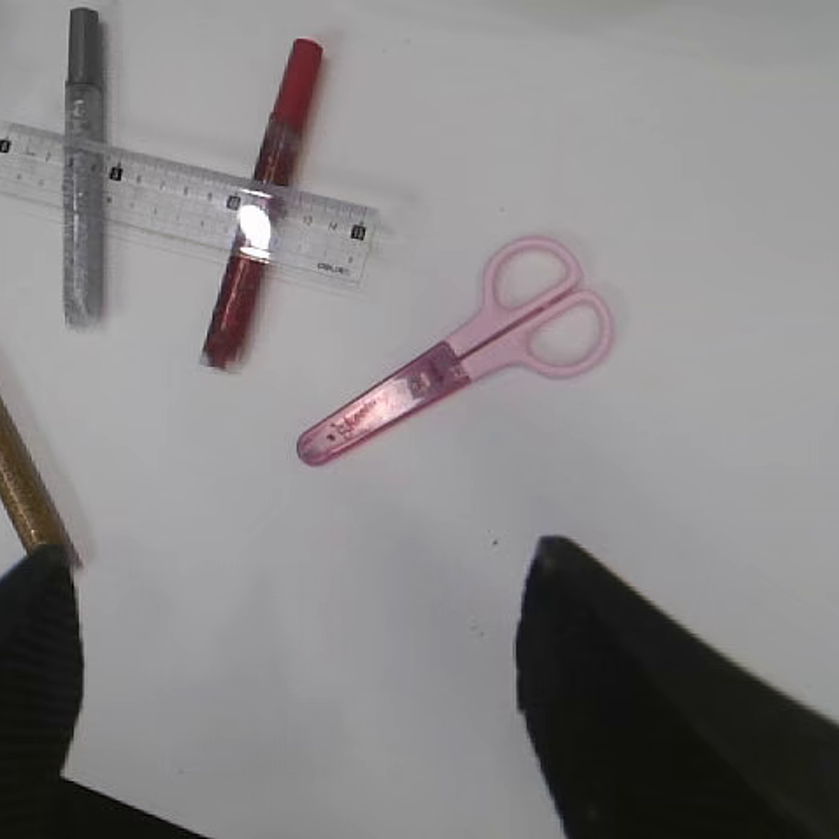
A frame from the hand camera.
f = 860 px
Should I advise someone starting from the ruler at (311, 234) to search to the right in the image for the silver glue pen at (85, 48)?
No
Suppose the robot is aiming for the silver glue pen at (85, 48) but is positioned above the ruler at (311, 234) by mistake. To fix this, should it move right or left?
Left
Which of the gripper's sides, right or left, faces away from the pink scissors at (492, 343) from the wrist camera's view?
Left
